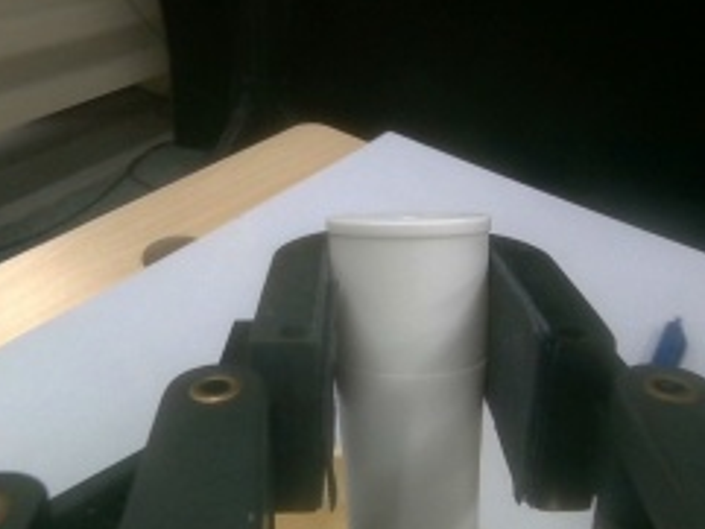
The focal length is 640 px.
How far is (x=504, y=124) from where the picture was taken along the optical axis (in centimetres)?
91.0

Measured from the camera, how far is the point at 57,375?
35.2 centimetres

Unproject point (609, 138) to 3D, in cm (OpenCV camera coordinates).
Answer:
(32.4, -15.9, 79.7)

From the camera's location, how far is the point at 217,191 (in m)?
0.55

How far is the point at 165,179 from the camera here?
1791 millimetres

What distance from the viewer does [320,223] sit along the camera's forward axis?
19.19 inches

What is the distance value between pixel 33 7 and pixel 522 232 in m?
1.38

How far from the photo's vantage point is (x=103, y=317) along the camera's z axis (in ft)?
1.28

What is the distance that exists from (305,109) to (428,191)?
84.4 centimetres

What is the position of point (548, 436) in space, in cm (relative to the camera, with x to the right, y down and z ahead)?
(2.2, 1.9, 7.2)

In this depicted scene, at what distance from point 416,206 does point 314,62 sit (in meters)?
0.81

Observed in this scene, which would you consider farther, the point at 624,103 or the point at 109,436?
the point at 624,103

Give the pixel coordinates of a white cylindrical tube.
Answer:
(411, 381)

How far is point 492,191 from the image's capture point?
0.54m

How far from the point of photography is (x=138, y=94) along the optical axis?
219.2 centimetres

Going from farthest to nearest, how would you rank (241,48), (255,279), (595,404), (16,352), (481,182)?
1. (241,48)
2. (481,182)
3. (255,279)
4. (16,352)
5. (595,404)

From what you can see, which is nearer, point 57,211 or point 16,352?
point 16,352

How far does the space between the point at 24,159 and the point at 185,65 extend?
24.60 inches
